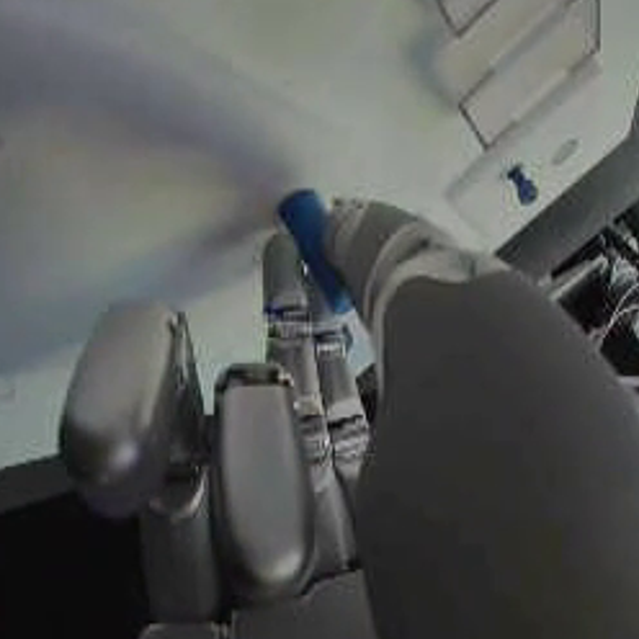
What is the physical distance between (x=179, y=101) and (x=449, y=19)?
79 mm

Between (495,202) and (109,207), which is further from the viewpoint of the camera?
(495,202)

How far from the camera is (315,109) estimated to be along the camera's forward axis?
4.32 inches

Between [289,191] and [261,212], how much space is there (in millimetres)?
12

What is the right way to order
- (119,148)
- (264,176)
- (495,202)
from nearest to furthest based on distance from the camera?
1. (119,148)
2. (264,176)
3. (495,202)

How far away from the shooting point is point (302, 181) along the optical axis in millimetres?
132

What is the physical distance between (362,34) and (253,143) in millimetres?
43

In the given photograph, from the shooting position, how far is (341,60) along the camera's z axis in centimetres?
9.9

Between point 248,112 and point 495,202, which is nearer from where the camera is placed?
point 248,112

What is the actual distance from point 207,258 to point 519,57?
0.440 ft

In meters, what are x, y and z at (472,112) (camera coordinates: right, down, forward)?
(0.054, -0.064, 0.113)

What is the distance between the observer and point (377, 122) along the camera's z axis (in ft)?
0.411

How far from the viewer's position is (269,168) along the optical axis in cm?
12.0

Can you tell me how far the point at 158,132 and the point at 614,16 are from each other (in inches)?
7.89

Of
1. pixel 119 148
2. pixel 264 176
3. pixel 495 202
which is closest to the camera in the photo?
pixel 119 148

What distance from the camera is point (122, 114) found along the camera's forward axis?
0.081m

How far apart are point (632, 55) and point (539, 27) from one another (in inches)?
4.93

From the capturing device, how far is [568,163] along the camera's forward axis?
8.28 inches

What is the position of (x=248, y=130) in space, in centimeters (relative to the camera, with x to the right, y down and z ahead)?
(-2.4, -4.7, 10.5)

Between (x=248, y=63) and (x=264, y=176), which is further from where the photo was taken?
(x=264, y=176)

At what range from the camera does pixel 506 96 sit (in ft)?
0.375

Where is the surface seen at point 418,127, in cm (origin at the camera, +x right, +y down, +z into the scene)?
(3.9, -6.6, 13.6)

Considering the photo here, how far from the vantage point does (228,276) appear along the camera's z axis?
0.499ft
